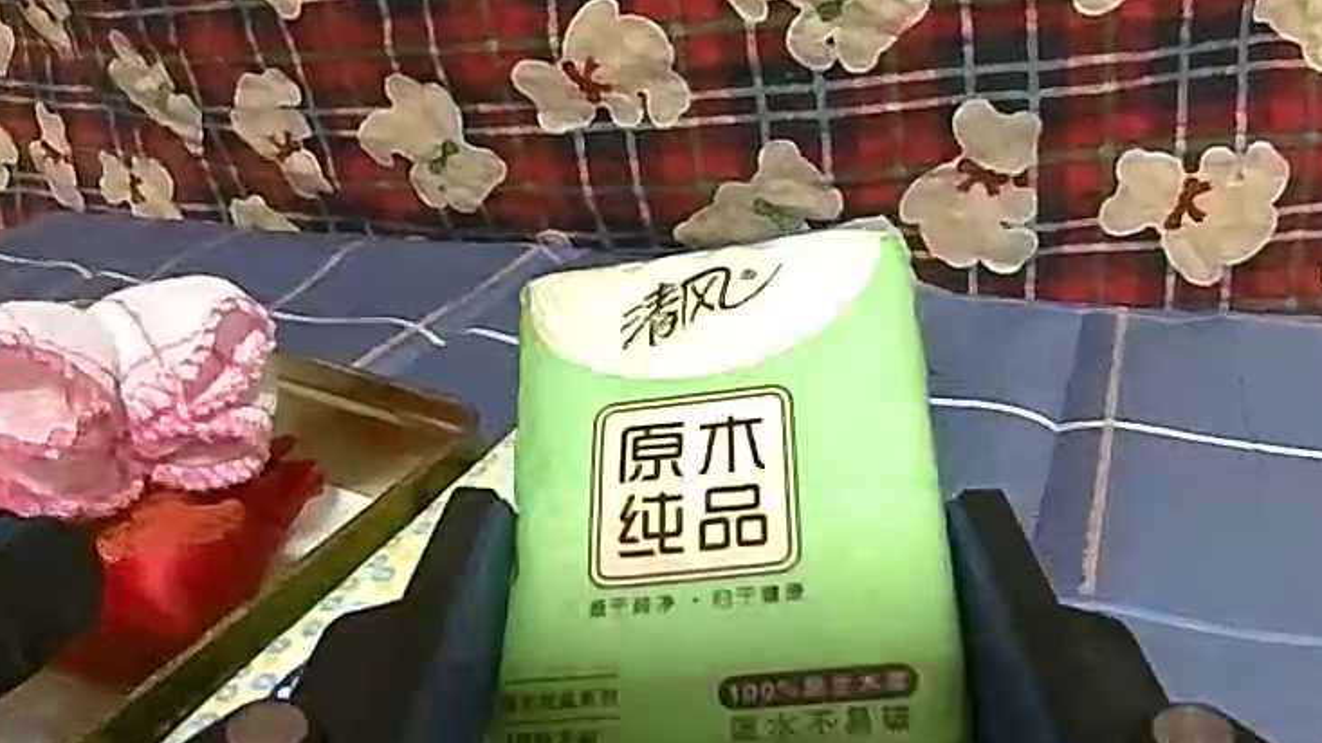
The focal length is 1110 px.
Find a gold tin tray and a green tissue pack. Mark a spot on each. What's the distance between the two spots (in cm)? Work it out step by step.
Gold tin tray: at (381, 440), depth ≈ 28.9 cm
Green tissue pack: at (731, 612), depth ≈ 10.3 cm
Difference in the image plane ≈ 9.6 cm
Depth difference = 28.9 - 10.3 = 18.6 cm
Straight-line distance = √(difference in the image plane² + depth difference²) = √(9.6² + 18.6²) = 20.9 cm
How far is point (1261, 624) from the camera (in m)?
0.241
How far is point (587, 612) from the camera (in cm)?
10.6
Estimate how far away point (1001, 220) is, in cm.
43.6
